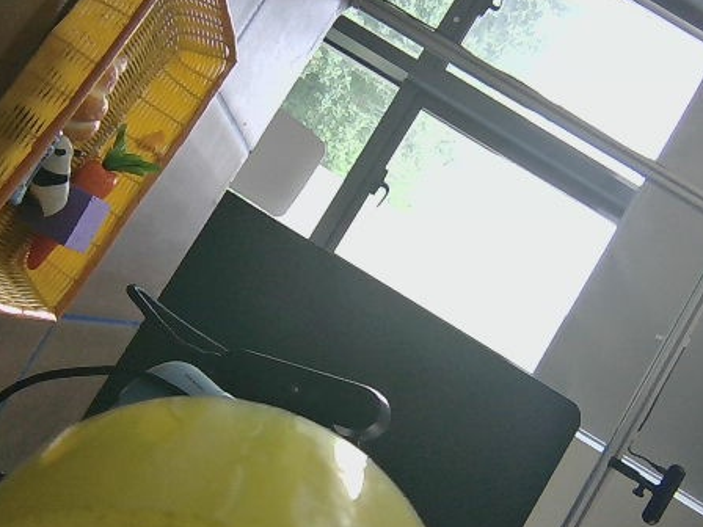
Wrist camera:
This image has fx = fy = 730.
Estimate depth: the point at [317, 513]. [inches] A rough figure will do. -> 4
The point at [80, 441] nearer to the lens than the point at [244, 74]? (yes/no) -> Yes
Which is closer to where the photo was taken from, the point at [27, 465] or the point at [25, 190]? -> point at [27, 465]
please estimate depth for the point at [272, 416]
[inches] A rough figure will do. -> 5
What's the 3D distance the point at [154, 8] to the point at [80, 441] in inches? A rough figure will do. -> 30
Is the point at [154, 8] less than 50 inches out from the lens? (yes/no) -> Yes
